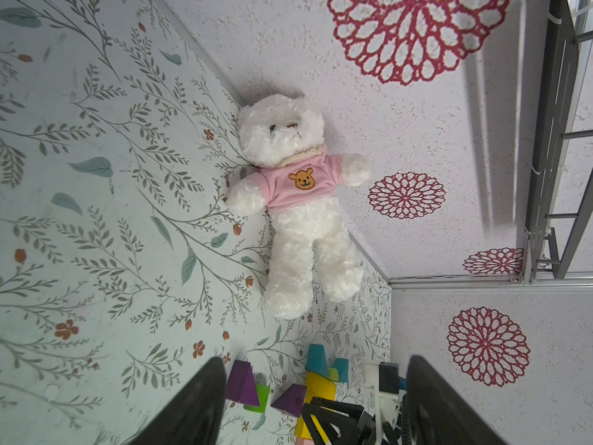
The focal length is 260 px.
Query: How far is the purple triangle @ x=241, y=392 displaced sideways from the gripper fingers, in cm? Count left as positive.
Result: +9.5
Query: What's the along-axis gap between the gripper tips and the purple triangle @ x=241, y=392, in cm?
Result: 13.0
